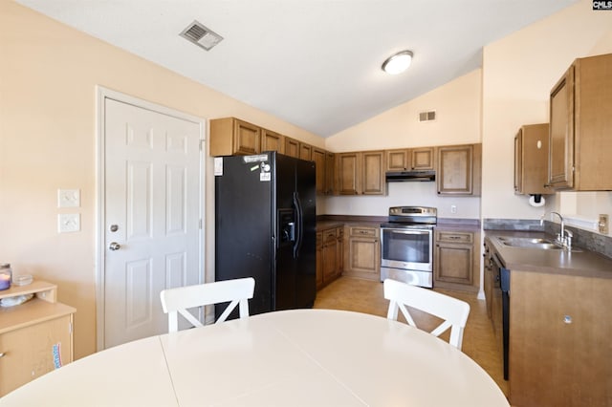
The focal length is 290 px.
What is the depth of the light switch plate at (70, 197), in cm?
185.0
